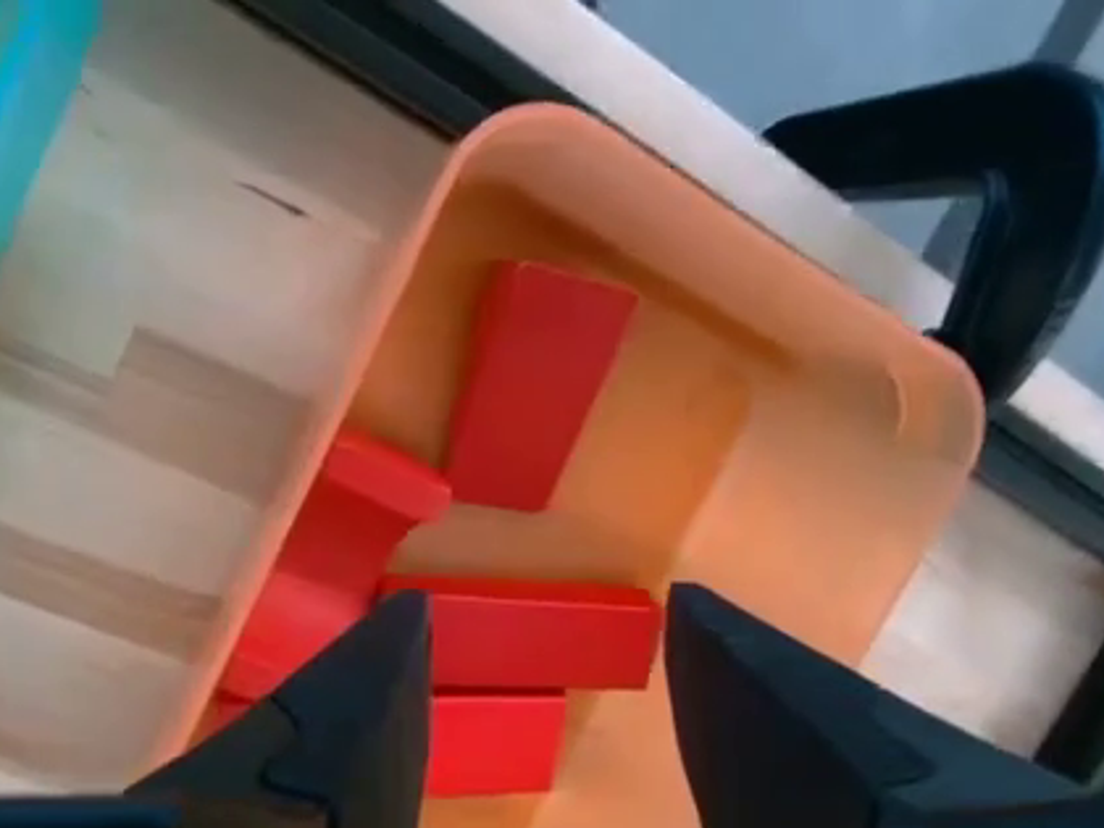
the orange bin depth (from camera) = 9.2 inches.
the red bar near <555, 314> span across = 1.2 inches.
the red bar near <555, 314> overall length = 2.3 inches.
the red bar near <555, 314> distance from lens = 7.5 inches.
